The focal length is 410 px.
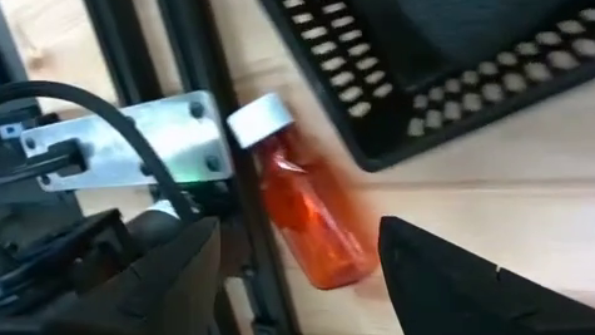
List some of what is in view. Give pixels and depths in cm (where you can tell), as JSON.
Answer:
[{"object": "black mesh tray", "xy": [461, 57]}, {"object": "dark frame rail", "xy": [188, 80], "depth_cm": 21.4}]

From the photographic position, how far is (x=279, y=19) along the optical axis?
0.481 feet

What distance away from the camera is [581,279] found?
0.641ft

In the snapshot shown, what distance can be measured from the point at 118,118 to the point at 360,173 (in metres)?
0.126

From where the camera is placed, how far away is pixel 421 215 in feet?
0.705

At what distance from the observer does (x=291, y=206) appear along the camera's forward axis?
0.698 feet

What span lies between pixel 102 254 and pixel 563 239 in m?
0.197

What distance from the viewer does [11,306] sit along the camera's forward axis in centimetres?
12.3

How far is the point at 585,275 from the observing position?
19.4 centimetres

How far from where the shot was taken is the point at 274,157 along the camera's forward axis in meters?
0.207

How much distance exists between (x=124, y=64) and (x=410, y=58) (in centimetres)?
16.0

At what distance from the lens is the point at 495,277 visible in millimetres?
73

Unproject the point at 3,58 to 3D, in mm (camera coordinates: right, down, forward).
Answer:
(-1359, -503, 1744)

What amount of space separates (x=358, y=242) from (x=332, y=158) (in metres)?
0.047

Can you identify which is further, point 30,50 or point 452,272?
point 30,50

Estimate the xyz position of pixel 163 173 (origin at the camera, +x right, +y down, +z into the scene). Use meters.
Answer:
(-0.066, 0.003, 0.195)

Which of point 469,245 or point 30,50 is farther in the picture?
point 30,50
